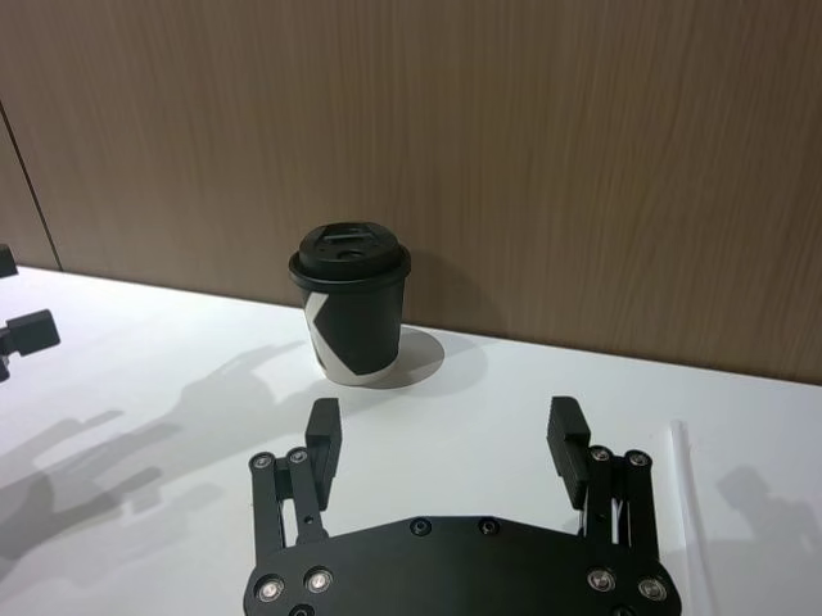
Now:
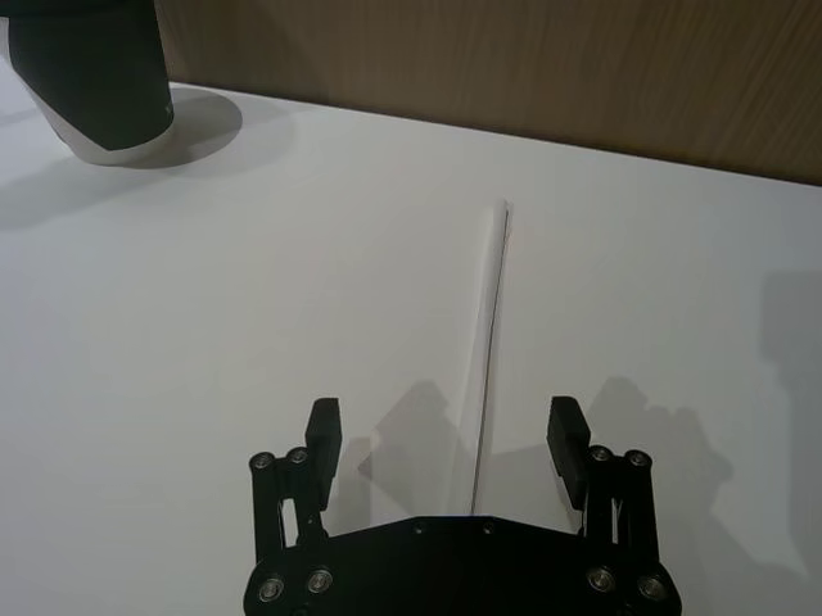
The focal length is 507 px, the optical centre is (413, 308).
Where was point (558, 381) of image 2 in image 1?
[772, 591]
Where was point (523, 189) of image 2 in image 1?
[688, 408]
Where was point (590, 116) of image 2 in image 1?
[736, 346]
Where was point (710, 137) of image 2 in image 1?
out of view
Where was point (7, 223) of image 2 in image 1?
[289, 429]
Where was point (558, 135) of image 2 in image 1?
[708, 361]
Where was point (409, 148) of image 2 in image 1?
[580, 373]
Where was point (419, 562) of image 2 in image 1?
on the gripper
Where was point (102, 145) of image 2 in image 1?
[353, 371]
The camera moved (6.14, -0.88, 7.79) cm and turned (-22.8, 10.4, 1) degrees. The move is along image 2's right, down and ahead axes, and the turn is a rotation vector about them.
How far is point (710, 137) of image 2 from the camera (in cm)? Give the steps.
Same point in image 1: out of view, so can't triangulate
Estimated depth ≈ 32.8 cm
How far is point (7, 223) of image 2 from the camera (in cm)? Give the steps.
Same point in image 1: (289, 429)
Lens distortion: small
With the camera's turn undone = (289, 429) rotated by (22.8, -10.4, -1) degrees = (188, 228)
Disparity in x = 188 - 7 = 181 px
Pixels from centre = 188 - 413 = -225 px
Depth = (focal length · move right - pixels from centre · move ahead) / disparity = (507 · 6.14 - (-225) · 7.79) / 181 = (3112.98 - (-1752.75)) / 181 = 4865.73 / 181 = 26.9 cm
